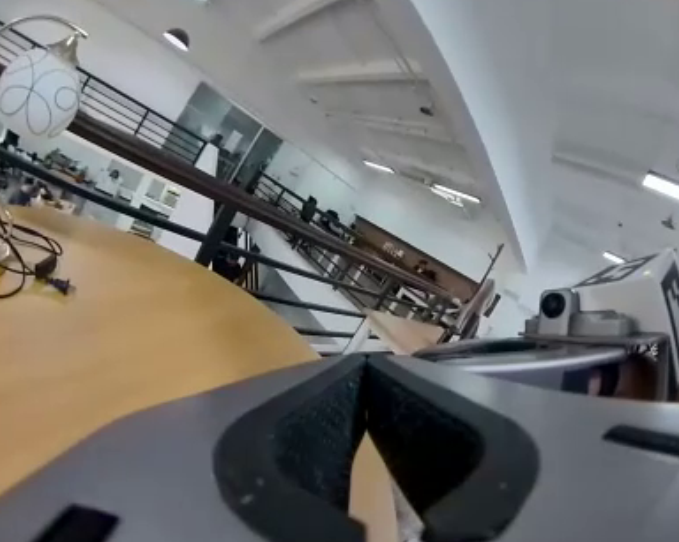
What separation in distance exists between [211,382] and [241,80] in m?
6.24

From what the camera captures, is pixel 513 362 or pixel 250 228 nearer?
pixel 513 362

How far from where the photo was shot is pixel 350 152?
20.800 feet

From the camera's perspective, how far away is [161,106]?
14.047 feet

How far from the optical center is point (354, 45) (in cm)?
317.2

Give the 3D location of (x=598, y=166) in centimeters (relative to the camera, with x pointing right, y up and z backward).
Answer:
(348.8, 127.0, -247.6)

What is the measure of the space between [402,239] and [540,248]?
10.821 ft

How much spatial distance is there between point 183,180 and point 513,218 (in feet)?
11.20

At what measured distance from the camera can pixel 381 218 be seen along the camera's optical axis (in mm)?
6765

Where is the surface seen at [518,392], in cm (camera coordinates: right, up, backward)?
(5.3, -3.9, -7.0)

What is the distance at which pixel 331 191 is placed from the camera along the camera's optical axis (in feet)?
21.60

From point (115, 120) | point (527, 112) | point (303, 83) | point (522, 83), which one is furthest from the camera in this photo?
point (303, 83)

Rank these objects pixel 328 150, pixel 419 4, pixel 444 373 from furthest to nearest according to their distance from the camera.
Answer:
pixel 328 150, pixel 419 4, pixel 444 373

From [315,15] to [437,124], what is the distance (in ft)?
8.99

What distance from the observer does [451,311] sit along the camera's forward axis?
3132 mm

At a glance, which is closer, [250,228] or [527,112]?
[527,112]

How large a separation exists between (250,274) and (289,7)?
481.1 cm

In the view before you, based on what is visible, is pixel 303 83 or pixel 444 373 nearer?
pixel 444 373

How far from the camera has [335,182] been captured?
654.0cm

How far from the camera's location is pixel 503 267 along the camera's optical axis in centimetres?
535.4

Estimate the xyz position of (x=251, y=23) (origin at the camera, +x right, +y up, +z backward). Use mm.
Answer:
(-1787, 4638, -3670)

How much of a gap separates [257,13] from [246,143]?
2.90 m

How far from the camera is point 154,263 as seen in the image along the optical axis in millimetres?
668
